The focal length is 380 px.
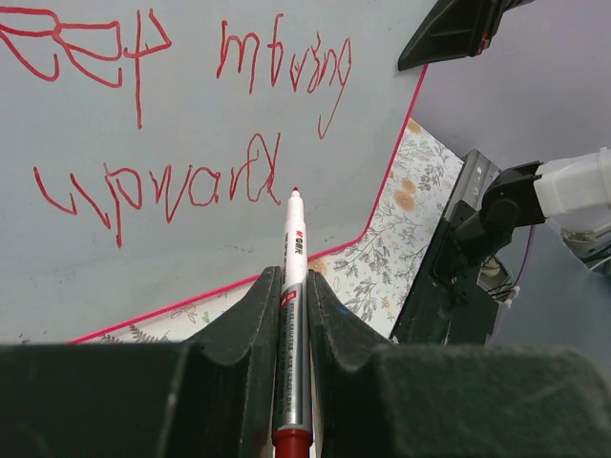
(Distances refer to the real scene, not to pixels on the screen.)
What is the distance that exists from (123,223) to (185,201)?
0.045 metres

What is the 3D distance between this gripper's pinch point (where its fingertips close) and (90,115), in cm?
14.8

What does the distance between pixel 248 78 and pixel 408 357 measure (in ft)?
0.825

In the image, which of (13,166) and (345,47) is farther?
(345,47)

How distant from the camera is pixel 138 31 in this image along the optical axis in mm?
196

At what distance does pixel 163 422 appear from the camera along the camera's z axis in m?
0.030

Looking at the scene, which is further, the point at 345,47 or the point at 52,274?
the point at 345,47

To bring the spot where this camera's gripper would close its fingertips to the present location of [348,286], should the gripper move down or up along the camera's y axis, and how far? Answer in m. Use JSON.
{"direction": "down", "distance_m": 0.046}

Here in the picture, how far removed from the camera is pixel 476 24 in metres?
0.338

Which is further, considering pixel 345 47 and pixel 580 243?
pixel 580 243

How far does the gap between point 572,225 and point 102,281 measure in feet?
2.808

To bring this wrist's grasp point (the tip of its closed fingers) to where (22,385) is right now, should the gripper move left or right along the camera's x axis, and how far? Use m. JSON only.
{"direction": "left", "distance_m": 0.022}

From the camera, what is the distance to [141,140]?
0.750ft

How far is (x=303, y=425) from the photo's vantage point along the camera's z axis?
0.088 m

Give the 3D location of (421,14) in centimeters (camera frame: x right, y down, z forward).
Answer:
(10.9, -19.3, 32.8)

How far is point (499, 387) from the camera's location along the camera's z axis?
0.104ft

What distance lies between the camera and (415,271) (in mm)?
504

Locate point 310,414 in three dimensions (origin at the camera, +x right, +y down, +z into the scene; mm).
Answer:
(3, 45, 92)

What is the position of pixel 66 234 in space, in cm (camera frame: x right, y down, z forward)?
(-14.3, 0.1, 23.0)

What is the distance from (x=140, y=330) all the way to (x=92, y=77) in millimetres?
207

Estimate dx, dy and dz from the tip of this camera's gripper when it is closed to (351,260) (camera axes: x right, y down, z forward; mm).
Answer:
(68, 16, 315)

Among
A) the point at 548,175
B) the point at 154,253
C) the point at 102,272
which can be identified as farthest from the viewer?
the point at 548,175

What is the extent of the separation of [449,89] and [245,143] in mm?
595

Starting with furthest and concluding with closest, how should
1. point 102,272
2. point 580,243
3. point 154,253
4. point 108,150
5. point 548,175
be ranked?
1. point 580,243
2. point 548,175
3. point 154,253
4. point 102,272
5. point 108,150

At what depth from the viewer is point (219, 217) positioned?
0.304 metres

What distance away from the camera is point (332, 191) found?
1.265 ft

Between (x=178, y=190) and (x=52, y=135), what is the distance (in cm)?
8.5
